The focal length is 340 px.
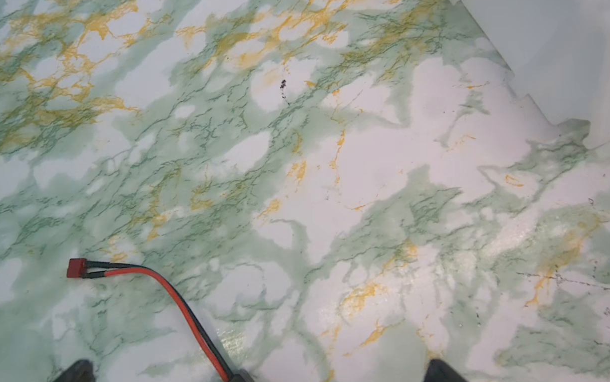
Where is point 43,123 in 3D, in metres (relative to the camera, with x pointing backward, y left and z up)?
(-0.263, 0.230, 0.056)

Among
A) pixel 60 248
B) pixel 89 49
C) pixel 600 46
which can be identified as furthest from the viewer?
pixel 89 49

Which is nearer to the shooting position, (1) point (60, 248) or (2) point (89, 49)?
(1) point (60, 248)

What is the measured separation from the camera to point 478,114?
0.27 metres

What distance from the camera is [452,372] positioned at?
0.09 metres

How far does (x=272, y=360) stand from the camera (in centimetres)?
22.0

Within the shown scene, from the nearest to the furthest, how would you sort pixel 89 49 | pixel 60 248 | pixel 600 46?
1. pixel 600 46
2. pixel 60 248
3. pixel 89 49

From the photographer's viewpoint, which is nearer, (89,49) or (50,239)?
(50,239)

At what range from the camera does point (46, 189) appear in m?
0.25

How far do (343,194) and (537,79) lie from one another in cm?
14.9

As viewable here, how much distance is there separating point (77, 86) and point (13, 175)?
0.297 ft

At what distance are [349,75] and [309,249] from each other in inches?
5.28

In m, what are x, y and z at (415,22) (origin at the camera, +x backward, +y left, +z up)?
(-0.292, -0.087, 0.130)

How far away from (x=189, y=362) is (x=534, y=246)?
9.28 inches

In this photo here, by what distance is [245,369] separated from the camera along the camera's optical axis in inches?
8.58

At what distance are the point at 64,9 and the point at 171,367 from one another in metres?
0.33

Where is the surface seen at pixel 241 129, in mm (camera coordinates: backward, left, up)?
(-265, 52, 47)

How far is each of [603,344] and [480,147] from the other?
0.422 feet

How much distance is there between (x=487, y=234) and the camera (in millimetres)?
245

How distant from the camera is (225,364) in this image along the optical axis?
0.21m

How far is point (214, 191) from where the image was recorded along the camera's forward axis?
0.822 ft

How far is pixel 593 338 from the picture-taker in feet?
0.75

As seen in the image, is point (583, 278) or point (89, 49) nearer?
point (583, 278)
